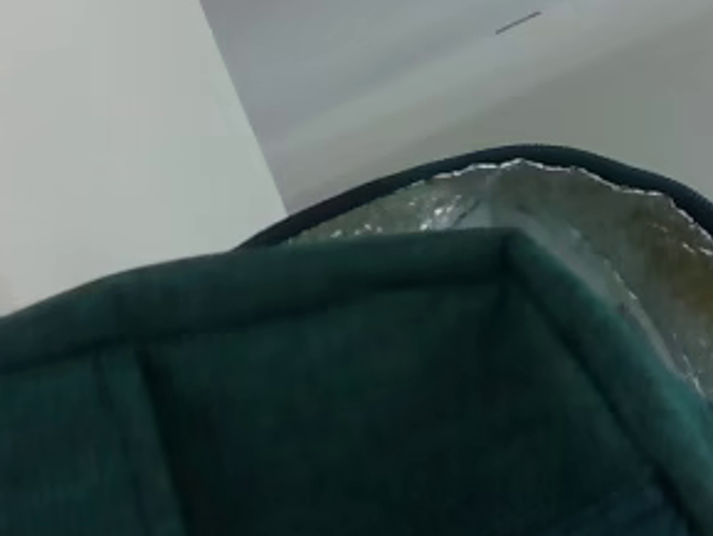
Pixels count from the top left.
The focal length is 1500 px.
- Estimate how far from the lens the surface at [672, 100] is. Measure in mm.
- 1468 mm.
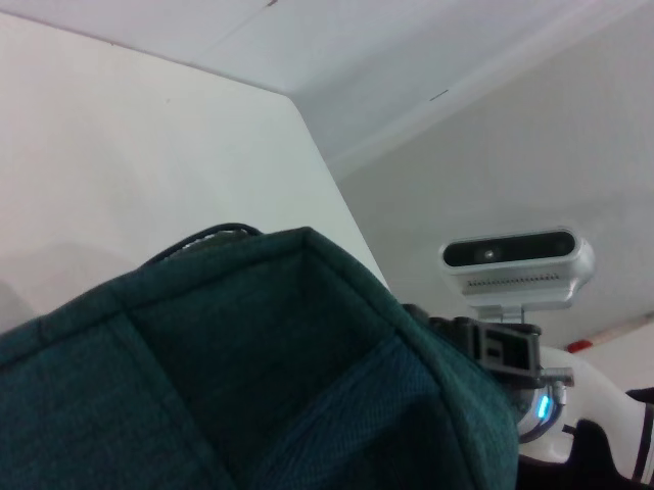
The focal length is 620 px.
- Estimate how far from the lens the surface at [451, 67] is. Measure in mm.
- 1085 mm.
